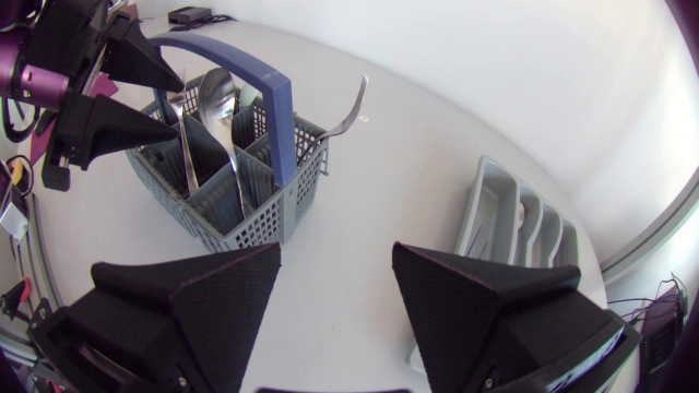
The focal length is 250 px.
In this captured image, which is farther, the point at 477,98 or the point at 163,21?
the point at 163,21

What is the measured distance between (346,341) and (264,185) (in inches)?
7.37

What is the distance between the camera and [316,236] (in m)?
0.31

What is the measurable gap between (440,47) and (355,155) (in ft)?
1.33

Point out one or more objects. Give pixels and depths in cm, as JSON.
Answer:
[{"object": "organizer", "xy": [508, 223], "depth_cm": 32.4}, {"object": "basket", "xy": [218, 207], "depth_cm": 21.8}]

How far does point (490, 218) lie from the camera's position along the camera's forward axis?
37.3 centimetres

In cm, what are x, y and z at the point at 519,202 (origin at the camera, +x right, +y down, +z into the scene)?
(29.8, 3.1, 33.4)

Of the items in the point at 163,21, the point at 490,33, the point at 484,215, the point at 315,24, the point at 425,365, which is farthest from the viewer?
the point at 163,21

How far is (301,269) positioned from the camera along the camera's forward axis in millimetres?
277

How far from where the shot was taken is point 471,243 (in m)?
0.34

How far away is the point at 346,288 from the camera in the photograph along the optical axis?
27.1cm

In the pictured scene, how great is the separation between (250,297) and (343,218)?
256 millimetres

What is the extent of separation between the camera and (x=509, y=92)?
497mm

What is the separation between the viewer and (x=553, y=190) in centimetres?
48.0

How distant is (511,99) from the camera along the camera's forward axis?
505 mm

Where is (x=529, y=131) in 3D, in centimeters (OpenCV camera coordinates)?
(51.5, -14.2, 52.0)

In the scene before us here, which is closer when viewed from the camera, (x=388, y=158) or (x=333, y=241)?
(x=333, y=241)

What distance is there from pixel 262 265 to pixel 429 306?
6.4cm
